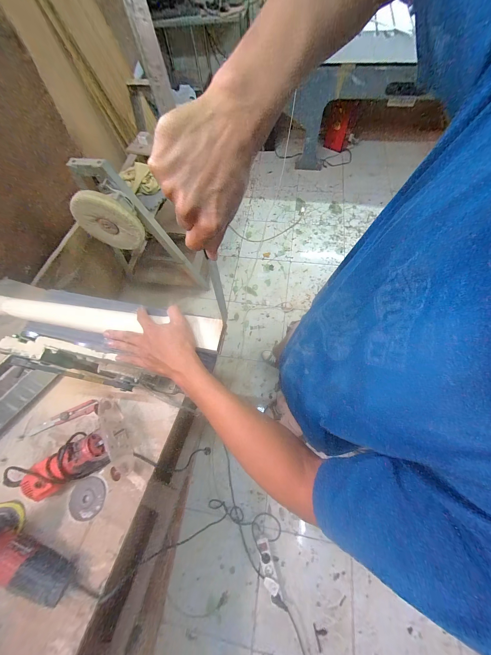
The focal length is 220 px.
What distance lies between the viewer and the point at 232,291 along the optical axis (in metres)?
1.554

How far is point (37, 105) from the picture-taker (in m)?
0.816

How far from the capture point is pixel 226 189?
0.656 feet

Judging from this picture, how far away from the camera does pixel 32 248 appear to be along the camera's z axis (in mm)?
1022

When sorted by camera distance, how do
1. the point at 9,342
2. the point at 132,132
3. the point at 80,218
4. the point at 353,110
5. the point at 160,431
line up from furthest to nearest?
the point at 353,110 → the point at 132,132 → the point at 80,218 → the point at 160,431 → the point at 9,342

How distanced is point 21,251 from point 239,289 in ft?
3.679

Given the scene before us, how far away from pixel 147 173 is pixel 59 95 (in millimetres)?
707

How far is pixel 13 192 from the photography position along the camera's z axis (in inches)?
35.57

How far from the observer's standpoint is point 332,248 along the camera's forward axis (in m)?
1.685

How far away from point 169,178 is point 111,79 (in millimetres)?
1803

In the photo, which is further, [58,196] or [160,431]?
[58,196]

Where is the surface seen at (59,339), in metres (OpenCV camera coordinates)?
(-0.368, 0.024, 0.436)

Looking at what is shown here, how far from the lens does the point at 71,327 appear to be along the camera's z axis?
1.429 ft

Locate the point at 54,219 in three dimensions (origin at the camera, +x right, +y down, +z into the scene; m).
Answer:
(-0.903, -0.513, 1.044)

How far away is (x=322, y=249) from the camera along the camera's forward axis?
1673 millimetres

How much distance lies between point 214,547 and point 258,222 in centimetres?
204.7

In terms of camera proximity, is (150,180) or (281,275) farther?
(281,275)

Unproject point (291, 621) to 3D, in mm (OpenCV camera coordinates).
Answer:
(186, 1184, 889)

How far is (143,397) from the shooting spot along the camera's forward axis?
0.638 metres

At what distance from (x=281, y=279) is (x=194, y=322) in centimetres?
126.0

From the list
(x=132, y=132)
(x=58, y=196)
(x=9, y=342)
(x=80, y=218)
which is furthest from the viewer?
(x=132, y=132)

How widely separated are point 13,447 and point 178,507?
78.1 centimetres
